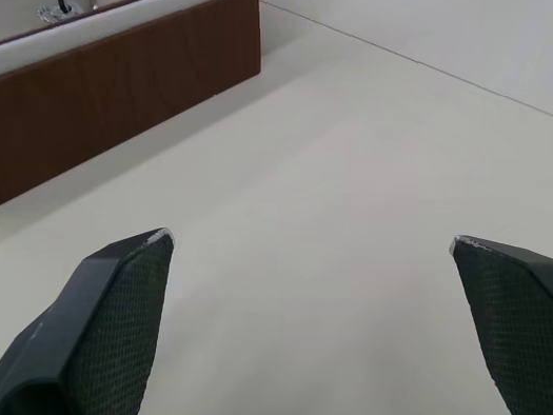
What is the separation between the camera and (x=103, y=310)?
0.064 metres

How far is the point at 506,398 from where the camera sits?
7.9 cm

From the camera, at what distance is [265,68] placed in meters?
0.257

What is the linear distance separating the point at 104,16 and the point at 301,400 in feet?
0.542

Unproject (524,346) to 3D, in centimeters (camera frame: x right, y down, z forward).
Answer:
(4.5, 2.5, 7.3)

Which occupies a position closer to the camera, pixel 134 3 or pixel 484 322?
pixel 484 322

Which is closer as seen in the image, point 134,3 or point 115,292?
point 115,292

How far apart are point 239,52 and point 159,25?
54 millimetres

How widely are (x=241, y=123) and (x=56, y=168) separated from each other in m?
0.092

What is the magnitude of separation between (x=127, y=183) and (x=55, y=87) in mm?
49

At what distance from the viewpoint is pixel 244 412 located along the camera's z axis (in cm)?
11.3

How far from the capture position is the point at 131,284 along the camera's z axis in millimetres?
75

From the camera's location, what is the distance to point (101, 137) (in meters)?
0.193

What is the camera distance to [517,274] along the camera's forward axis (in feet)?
0.244

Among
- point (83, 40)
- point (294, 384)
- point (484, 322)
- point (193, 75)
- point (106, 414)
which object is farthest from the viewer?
point (193, 75)

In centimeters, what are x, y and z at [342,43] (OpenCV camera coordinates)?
(4.5, -11.2, 28.0)

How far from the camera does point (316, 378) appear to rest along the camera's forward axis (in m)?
0.118

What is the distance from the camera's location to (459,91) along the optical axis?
9.42 inches

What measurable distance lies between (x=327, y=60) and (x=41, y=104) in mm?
170

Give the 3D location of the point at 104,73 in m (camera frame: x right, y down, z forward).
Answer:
(-0.074, -0.058, 0.178)

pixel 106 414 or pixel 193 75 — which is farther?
pixel 193 75

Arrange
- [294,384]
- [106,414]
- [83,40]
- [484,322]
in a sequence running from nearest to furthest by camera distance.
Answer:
[106,414]
[484,322]
[294,384]
[83,40]

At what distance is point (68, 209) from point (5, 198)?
0.027 meters
